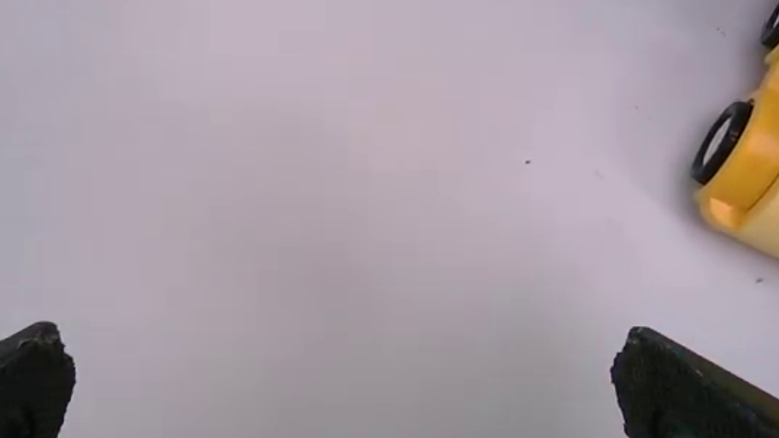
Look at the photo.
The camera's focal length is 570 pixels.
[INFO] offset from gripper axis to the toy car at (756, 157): Right by 11.2 centimetres and up by 0.5 centimetres.
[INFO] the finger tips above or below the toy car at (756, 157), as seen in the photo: Below.
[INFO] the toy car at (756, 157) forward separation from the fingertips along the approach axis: 6.4 centimetres.
